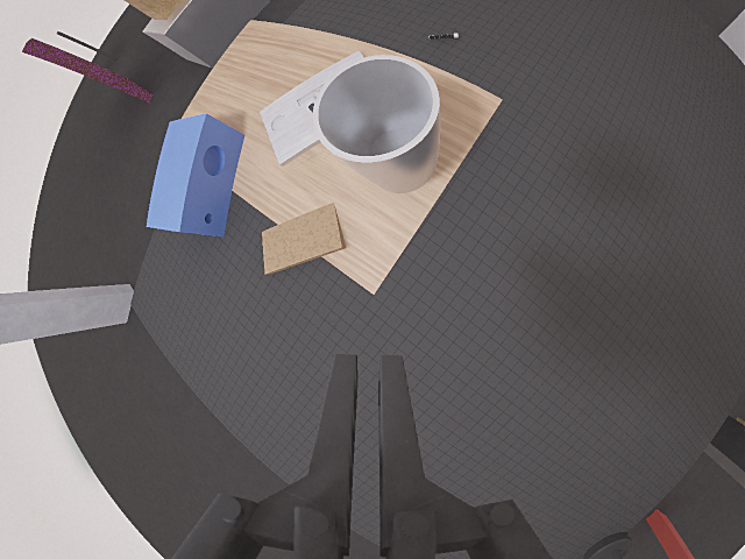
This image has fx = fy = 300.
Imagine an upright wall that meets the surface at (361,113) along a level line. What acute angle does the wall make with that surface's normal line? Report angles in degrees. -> 86
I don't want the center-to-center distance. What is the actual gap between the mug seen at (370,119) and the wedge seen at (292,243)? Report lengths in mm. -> 49
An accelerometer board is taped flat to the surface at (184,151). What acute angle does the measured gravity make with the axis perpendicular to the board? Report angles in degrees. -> 0
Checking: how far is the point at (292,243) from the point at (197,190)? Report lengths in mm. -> 137
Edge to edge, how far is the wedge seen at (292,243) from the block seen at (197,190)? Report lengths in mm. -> 64
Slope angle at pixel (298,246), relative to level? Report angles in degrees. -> 14
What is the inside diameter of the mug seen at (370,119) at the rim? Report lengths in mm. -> 85
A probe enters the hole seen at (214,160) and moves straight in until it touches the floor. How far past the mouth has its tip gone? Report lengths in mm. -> 12
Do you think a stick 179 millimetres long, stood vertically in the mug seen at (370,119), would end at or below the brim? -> No
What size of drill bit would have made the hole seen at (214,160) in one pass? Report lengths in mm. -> 39
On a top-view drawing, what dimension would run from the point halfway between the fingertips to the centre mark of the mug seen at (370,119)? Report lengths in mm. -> 148
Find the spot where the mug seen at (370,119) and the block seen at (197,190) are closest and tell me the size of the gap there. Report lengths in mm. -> 151
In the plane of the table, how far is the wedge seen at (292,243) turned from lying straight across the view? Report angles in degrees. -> 16
